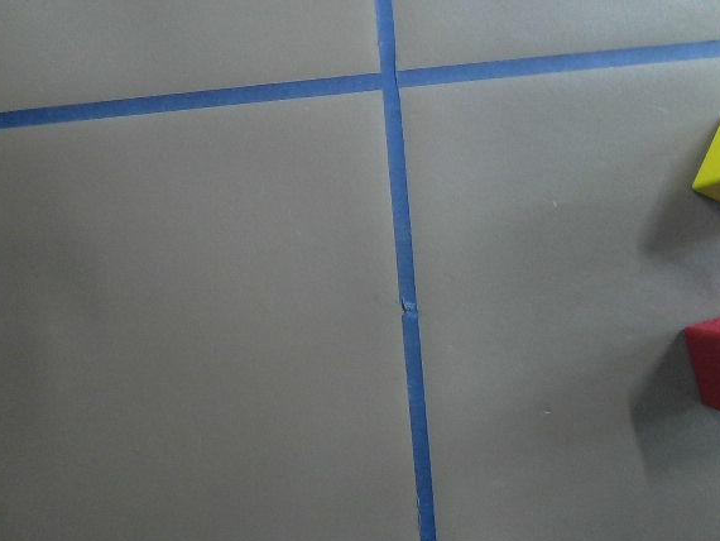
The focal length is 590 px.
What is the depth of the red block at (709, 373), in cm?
34.3
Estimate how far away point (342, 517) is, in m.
0.358
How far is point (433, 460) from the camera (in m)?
0.355
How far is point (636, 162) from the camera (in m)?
0.341
